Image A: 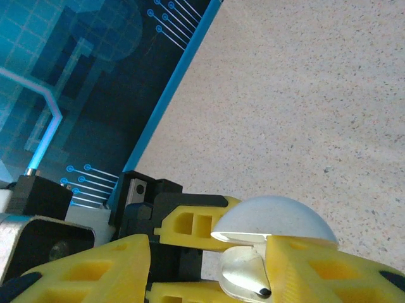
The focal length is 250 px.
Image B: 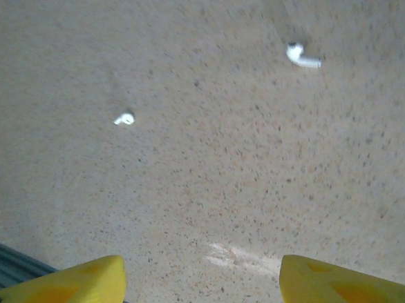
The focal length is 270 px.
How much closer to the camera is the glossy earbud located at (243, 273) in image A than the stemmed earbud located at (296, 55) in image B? 13.1 cm
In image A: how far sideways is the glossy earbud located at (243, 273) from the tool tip 1.5 cm right
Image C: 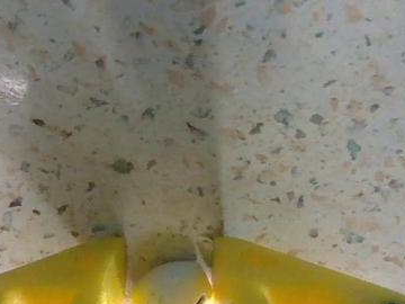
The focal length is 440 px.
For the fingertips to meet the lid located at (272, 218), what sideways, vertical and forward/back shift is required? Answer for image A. 2.3 cm right, 1.3 cm up and 0.0 cm forward
